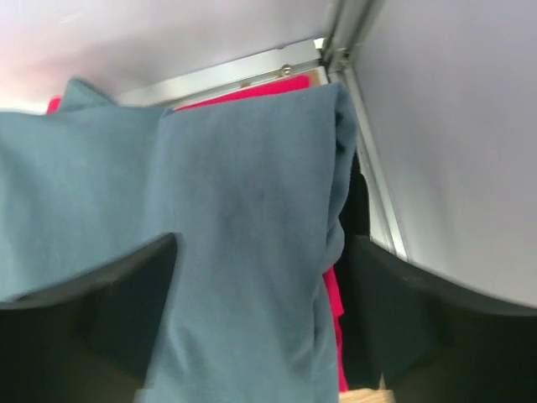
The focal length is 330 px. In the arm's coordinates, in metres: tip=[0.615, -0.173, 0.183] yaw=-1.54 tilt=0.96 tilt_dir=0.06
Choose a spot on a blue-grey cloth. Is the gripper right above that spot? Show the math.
Blue-grey cloth: pixel (73, 207)
Going straight down, the gripper lands at: (268, 237)
Gap right in the picture ≈ -0.127 m
Gap up in the picture ≈ 0.018 m
Picture right, in the arm's axes = (cos(yaw), sin(yaw)) = (cos(-1.54), sin(-1.54)) = (0.031, -1.000)
Picture up, in the arm's axes = (-sin(yaw), cos(yaw)) = (1.000, 0.031)
Move = gap right * picture right + gap up * picture up = -0.127 * (0.031, -1.000) + 0.018 * (1.000, 0.031) = (0.014, 0.128) m
Goal = tip + move = (0.615, -0.173) + (0.014, 0.128) = (0.629, -0.045) m
Length of the move = sqrt(0.014^2 + 0.128^2) = 0.129 m
Lined up (within 0.02 m)? 0.129 >= 0.02, so no
